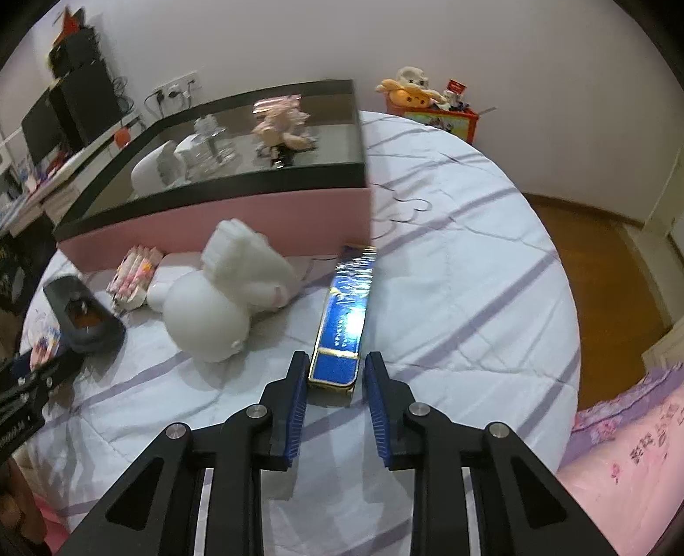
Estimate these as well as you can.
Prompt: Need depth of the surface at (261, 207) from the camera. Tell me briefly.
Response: 134 mm from the camera.

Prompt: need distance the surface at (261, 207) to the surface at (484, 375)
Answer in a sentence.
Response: They're about 140 mm apart.

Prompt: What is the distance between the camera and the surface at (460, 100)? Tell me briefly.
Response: Estimated at 884 mm.

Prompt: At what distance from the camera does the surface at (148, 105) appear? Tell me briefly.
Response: About 813 mm.

